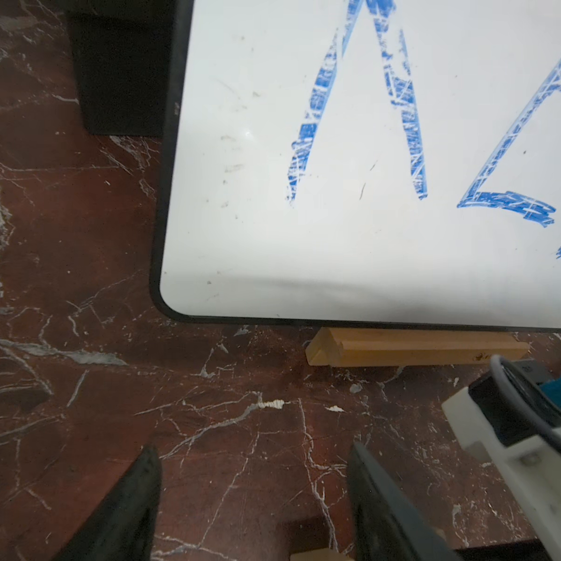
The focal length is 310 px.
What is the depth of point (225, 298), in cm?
18.1
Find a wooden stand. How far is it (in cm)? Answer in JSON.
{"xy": [339, 345], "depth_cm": 20.7}
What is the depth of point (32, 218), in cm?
22.9
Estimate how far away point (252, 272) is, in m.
0.175
